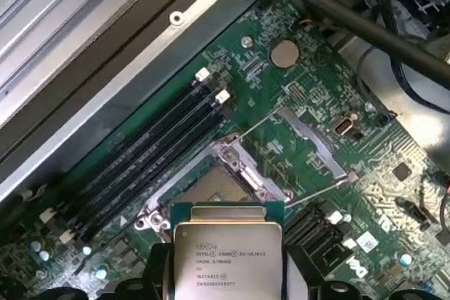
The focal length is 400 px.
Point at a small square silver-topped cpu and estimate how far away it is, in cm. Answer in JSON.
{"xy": [229, 273], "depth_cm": 13.6}
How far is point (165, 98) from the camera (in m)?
0.286
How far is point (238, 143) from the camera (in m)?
0.273
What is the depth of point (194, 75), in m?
0.285
